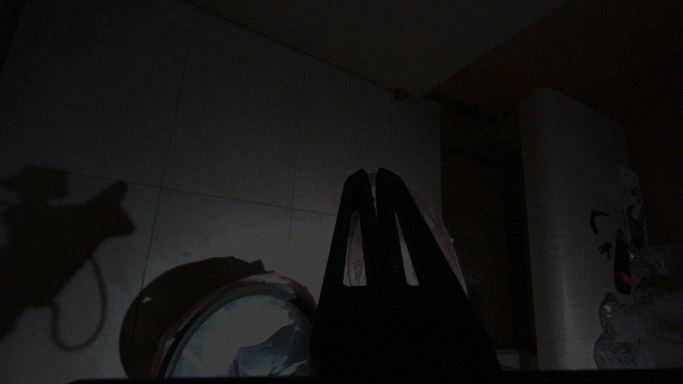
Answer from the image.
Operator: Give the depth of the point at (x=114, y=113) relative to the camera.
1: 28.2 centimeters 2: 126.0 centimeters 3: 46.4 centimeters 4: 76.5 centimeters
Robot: 4
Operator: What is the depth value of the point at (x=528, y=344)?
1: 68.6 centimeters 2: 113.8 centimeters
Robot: 2
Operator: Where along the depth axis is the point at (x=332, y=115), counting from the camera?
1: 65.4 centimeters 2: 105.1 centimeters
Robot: 2
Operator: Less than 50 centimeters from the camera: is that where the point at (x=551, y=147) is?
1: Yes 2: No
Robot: 2
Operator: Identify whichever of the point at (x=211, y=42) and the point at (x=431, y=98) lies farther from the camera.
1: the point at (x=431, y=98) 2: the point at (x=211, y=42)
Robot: 1
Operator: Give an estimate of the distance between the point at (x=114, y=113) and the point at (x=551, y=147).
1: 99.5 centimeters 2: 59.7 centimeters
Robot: 1
